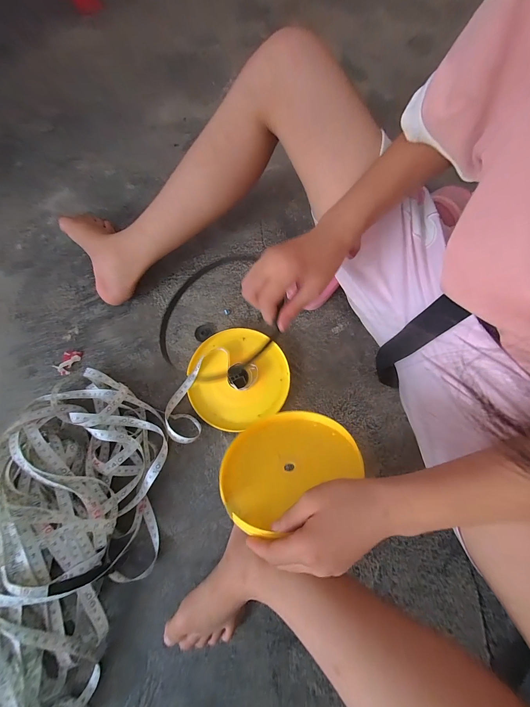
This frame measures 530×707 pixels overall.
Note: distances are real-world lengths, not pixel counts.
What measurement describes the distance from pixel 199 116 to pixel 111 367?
52.9 centimetres

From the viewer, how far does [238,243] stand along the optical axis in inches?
18.70

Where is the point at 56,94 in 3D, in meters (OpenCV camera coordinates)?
(-0.442, -0.549, 0.577)

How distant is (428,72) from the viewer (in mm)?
560

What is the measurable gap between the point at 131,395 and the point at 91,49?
796 millimetres

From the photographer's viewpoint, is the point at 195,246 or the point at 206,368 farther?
the point at 195,246

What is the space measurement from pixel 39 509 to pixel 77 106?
0.76 m

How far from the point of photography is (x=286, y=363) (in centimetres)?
41.4

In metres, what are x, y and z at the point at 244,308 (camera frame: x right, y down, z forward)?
(-0.034, -0.073, 0.445)

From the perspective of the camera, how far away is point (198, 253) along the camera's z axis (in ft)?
1.54

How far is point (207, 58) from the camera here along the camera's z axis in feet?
1.93

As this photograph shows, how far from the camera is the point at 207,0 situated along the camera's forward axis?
0.62 m

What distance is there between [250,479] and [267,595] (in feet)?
0.36

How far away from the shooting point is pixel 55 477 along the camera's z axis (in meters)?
0.32

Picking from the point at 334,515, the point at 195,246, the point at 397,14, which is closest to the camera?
the point at 334,515

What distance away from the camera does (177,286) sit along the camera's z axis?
0.46m

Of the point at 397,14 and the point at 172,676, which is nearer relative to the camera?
the point at 172,676

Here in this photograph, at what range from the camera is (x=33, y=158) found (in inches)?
20.38

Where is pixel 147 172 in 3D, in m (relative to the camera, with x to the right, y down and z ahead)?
(-0.224, -0.345, 0.520)

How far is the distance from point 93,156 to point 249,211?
1.103ft

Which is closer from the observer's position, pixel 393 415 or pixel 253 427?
pixel 253 427

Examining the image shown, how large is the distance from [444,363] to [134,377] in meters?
0.41

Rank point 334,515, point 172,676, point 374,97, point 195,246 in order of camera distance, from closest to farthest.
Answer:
1. point 334,515
2. point 172,676
3. point 195,246
4. point 374,97
